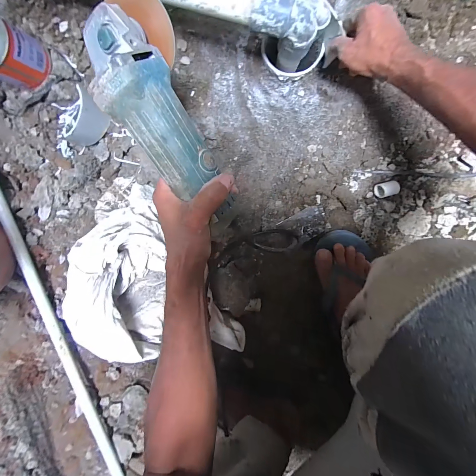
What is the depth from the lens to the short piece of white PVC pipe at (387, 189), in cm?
46.8
